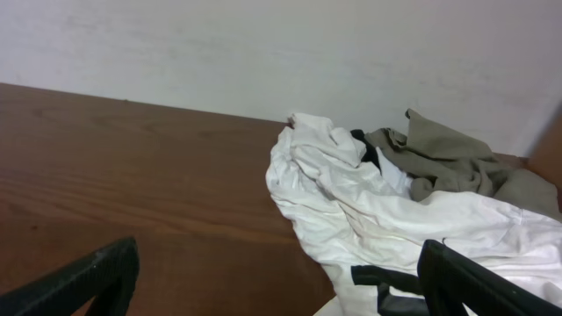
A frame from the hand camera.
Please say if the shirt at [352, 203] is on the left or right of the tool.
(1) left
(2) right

2

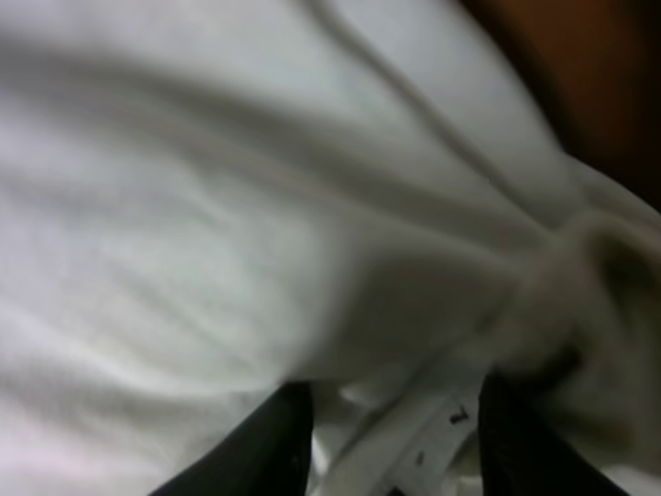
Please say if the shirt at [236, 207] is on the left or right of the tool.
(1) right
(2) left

2

